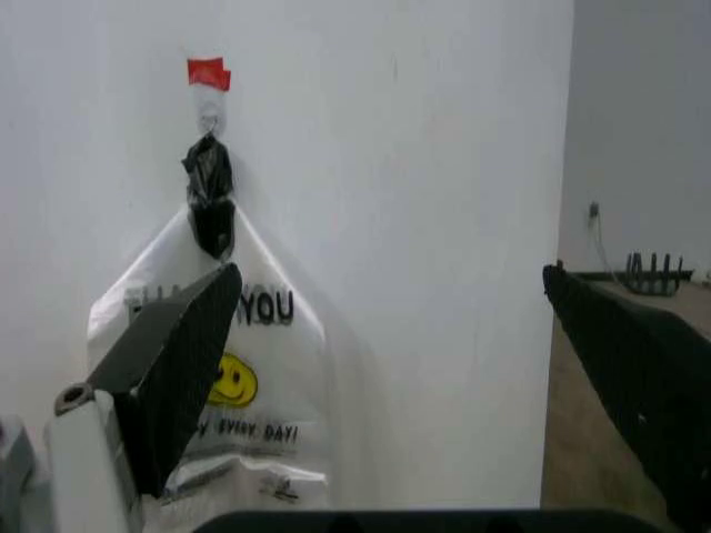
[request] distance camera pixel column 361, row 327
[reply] Somewhere near 54.8 centimetres.
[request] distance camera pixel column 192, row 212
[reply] Somewhere near 50.0 centimetres.
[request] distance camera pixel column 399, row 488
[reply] Somewhere near 58.4 centimetres.
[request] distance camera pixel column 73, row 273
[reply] Somewhere near 53.5 centimetres.
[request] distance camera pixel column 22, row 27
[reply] Somewhere near 48.7 centimetres.
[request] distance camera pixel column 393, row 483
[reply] Somewhere near 58.3 centimetres.
